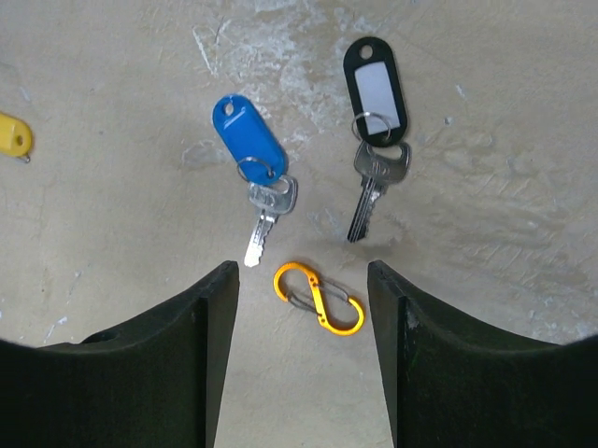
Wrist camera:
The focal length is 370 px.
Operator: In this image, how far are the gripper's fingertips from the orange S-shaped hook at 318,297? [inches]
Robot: 1.7 inches.
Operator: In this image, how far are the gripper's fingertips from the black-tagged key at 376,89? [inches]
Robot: 3.4 inches.
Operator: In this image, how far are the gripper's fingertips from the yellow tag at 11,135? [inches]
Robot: 7.7 inches.
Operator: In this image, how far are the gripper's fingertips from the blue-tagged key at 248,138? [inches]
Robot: 2.8 inches.
